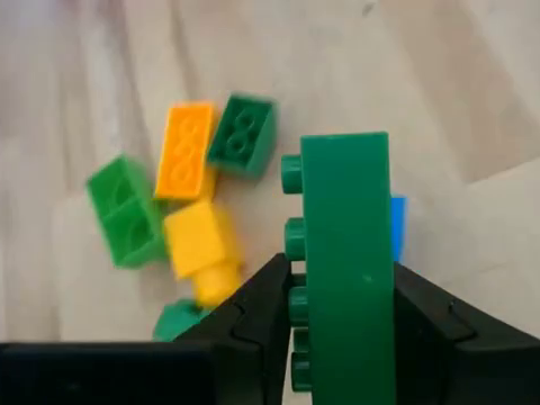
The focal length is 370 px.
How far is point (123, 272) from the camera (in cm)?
25.1
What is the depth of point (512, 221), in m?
0.198
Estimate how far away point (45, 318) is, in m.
0.260
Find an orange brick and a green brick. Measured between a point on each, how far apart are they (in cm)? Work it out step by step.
Orange brick: at (186, 176), depth ≈ 23.1 cm
Green brick: at (243, 141), depth ≈ 22.7 cm
Offset across the image ≈ 4.3 cm
Depth offset = 23.1 − 22.7 = 0.4 cm
Straight-line distance = √(offset across the image² + depth offset²) = √(4.3² + 0.4²) = 4.3 cm
